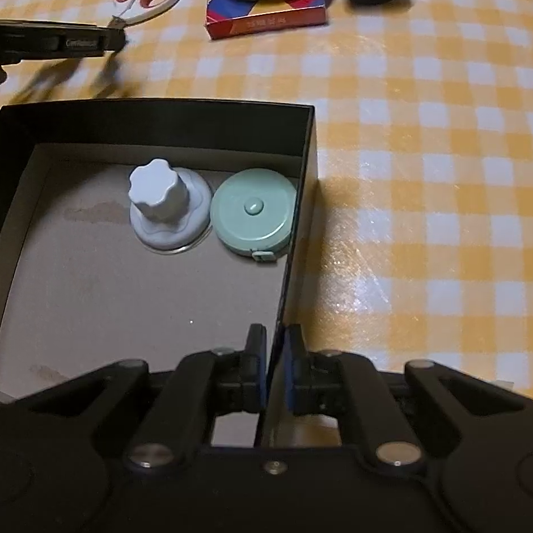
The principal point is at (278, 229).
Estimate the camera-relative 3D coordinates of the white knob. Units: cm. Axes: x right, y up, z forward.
(-6.4, 1.9, 21.6)
